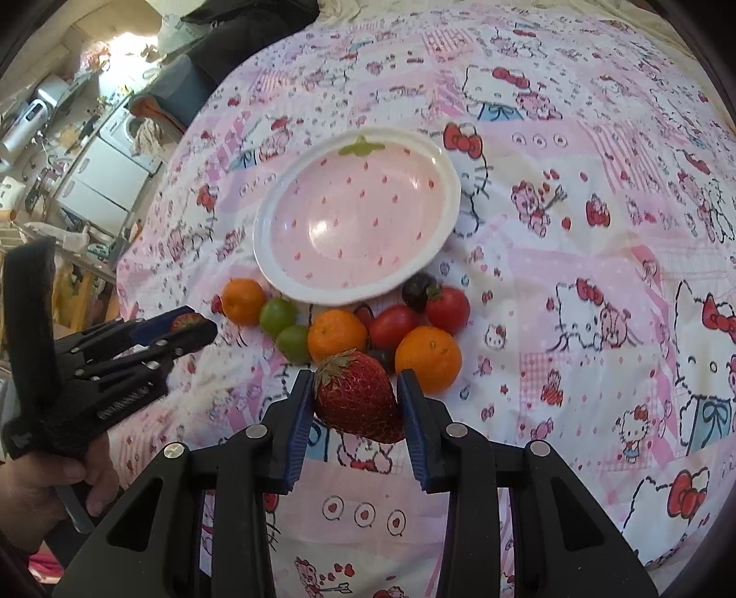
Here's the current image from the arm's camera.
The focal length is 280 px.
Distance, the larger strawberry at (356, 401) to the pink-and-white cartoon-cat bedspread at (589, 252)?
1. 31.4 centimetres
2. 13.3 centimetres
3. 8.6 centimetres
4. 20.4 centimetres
4
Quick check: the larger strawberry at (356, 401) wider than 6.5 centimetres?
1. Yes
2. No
2
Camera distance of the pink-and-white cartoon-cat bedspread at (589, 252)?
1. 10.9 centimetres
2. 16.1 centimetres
2
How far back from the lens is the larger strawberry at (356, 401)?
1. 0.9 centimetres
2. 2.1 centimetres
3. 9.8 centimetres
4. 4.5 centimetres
3
